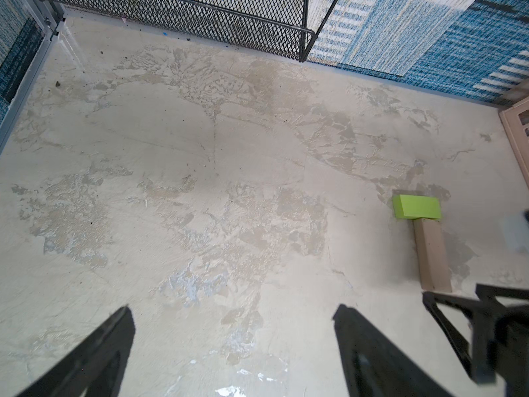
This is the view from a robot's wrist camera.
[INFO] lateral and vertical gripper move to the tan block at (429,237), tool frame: right: 26cm, down: 10cm
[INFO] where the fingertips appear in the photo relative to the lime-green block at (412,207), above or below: below
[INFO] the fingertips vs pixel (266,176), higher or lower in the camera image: lower
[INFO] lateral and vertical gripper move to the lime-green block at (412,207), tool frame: right: 24cm, down: 7cm
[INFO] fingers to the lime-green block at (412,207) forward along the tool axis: 21cm
